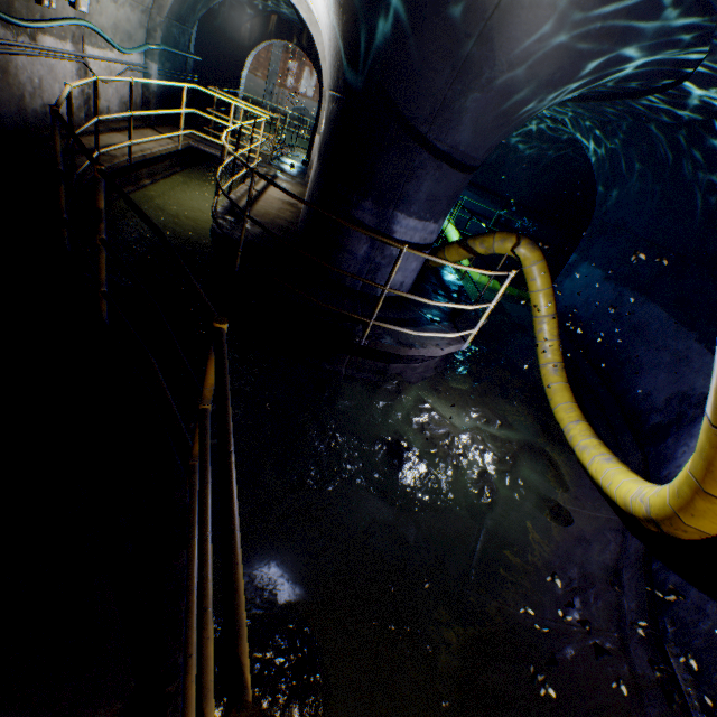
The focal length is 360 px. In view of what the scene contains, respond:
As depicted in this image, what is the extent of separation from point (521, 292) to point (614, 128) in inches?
213

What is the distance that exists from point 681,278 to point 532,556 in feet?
19.4

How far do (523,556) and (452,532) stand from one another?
2.51 feet

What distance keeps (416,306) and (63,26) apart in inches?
293

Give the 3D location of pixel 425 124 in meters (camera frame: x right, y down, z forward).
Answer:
(0.79, -2.78, 4.27)

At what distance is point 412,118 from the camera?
4.23 metres

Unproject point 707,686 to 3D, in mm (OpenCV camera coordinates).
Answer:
(2470, 2319, 2537)

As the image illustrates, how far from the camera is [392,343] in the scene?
4.67m

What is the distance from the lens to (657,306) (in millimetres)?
6777

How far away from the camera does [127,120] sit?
8625mm

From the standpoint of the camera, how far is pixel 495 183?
496 inches

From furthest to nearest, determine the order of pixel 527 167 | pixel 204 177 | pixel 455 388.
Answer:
pixel 527 167 → pixel 204 177 → pixel 455 388

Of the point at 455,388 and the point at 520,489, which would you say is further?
the point at 455,388

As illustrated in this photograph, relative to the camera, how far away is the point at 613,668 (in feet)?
9.53

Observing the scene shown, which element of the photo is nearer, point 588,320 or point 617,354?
point 617,354

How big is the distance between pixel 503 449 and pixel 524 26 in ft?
15.4

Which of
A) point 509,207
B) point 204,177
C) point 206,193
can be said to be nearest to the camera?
point 206,193

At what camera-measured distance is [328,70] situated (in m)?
5.22

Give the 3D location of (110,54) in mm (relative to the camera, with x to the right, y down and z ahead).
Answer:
(-5124, -6280, 7402)

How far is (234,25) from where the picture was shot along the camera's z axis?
1335 cm

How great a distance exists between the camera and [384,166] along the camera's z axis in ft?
15.2

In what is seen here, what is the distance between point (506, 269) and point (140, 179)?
38.1 feet

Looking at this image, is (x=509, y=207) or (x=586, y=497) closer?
(x=586, y=497)
